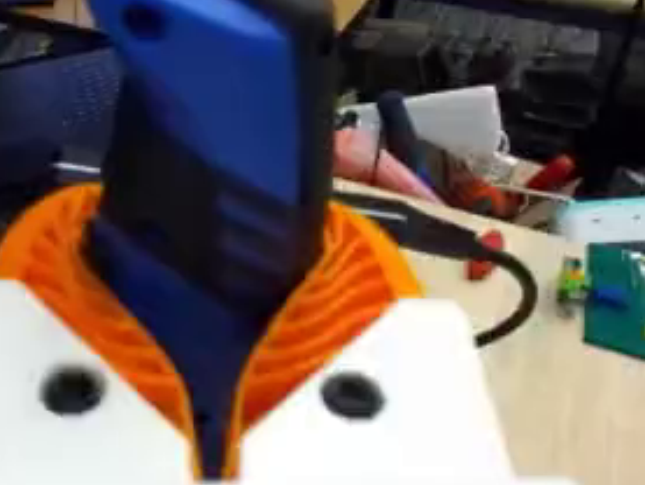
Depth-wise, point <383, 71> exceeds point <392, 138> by 64.0 inches.
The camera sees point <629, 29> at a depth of 78.2 inches.
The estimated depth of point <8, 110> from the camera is 39.7 inches.
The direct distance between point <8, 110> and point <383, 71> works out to 74.3 inches.
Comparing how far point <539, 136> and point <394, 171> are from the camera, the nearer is point <394, 171>.
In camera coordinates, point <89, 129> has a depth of 38.5 inches.
